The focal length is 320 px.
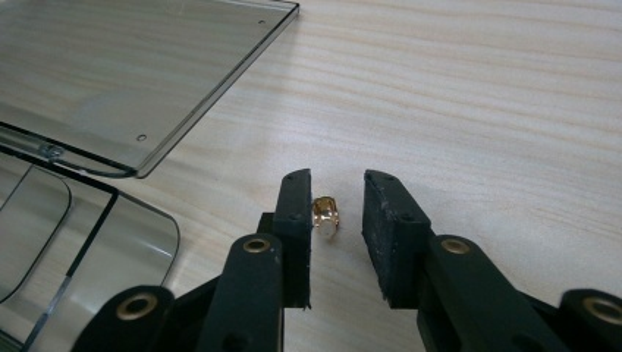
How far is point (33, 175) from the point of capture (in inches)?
6.12

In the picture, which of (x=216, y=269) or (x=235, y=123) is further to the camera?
(x=235, y=123)

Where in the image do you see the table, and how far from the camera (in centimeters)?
[476,110], 13.2 centimeters

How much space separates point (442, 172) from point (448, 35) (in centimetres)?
7.0

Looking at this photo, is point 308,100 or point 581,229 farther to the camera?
point 308,100

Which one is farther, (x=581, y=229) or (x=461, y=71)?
(x=461, y=71)

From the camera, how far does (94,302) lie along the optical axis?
126mm

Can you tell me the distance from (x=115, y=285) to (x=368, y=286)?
101 millimetres

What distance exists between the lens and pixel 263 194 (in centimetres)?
13.4

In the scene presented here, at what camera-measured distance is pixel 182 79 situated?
166mm

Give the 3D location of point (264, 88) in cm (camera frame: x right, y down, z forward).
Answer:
(-2.2, -4.2, 15.5)

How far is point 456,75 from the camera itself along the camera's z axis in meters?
0.140

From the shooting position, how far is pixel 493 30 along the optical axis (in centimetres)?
14.6

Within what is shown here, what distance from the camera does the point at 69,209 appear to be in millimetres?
145

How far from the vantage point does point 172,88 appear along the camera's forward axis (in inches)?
6.48

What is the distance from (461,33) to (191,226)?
15.0 centimetres

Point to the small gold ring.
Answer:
(326,214)

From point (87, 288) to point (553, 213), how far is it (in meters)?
0.182

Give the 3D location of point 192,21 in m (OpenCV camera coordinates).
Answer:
(-0.067, -0.088, 0.182)
